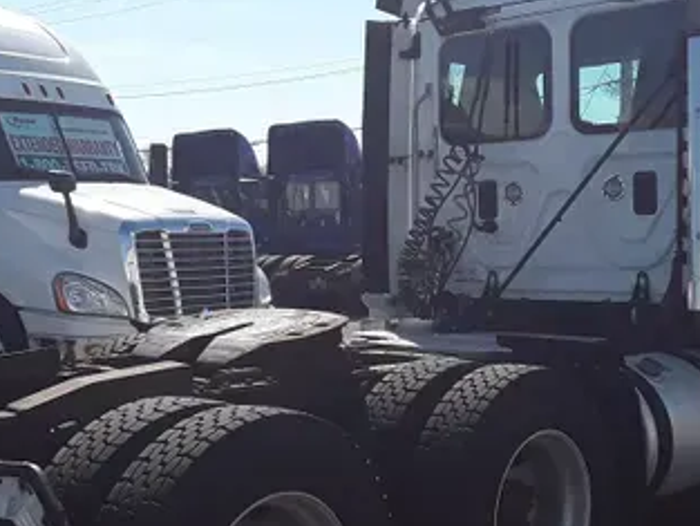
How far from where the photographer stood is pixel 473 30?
700 centimetres

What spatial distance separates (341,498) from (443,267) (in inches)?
138

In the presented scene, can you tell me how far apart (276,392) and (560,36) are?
3150 millimetres

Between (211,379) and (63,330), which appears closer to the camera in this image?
(211,379)

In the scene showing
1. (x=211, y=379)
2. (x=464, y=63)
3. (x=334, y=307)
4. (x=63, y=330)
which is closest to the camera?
(x=211, y=379)

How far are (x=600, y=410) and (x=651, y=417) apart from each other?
0.25 metres

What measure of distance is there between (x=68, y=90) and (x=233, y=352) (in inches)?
264

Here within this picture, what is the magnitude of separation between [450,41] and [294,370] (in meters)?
3.19

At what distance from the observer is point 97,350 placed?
487 cm

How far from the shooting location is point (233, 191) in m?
18.5

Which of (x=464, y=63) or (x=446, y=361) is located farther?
(x=464, y=63)

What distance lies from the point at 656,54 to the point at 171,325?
9.78 feet

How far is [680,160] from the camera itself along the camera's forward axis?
575 cm

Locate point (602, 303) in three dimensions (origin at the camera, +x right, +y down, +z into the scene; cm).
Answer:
(131, 21, 646)

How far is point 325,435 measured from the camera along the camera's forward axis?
373cm

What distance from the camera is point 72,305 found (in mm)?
8899

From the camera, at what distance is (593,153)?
652 cm

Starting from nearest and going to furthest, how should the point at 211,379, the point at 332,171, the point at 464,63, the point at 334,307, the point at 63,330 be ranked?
1. the point at 211,379
2. the point at 464,63
3. the point at 63,330
4. the point at 334,307
5. the point at 332,171

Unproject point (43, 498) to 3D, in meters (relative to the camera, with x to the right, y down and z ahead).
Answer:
(-0.79, 0.60, 3.21)

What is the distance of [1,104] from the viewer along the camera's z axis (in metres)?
10.1

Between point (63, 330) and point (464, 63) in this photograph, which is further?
point (63, 330)

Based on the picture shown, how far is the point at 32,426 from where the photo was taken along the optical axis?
3721 mm

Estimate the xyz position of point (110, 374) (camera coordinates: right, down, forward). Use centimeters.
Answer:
(-77, 36, 403)
